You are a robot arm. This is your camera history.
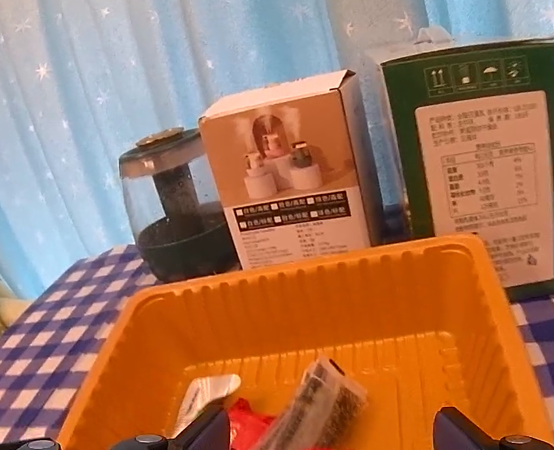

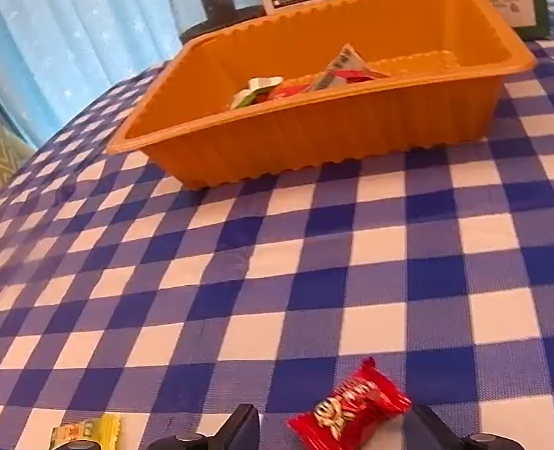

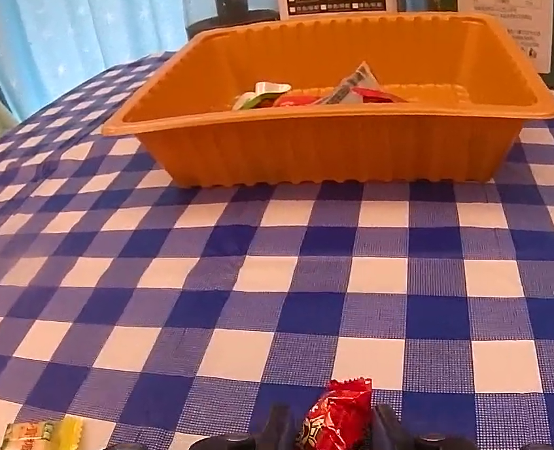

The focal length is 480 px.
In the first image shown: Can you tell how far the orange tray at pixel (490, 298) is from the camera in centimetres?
approx. 26.4 centimetres

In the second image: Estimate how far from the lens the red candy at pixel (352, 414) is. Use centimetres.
approx. 15.4 centimetres

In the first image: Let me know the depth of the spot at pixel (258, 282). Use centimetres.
approx. 35.8 centimetres

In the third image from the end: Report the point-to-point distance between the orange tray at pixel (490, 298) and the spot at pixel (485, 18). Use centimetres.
approx. 49.6 centimetres

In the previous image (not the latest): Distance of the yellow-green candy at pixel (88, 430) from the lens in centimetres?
approx. 19.6 centimetres

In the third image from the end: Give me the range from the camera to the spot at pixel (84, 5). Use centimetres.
approx. 80.5 centimetres

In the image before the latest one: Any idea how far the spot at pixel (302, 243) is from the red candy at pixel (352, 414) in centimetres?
approx. 12.5 centimetres

